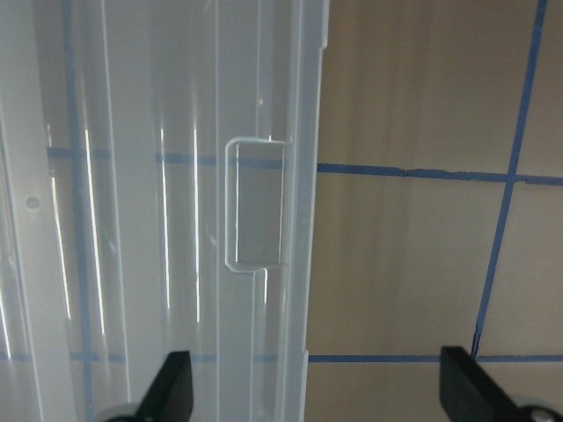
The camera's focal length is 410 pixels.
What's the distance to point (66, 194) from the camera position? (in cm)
Looks like 42.4 cm.
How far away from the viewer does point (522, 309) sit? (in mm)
Point (522, 309) sits about 517 mm away.
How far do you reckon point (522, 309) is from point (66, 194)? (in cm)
My estimate is 55.5 cm.
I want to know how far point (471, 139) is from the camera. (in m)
About 0.452 m.
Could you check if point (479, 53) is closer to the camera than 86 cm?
yes
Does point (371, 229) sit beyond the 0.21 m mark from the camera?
yes
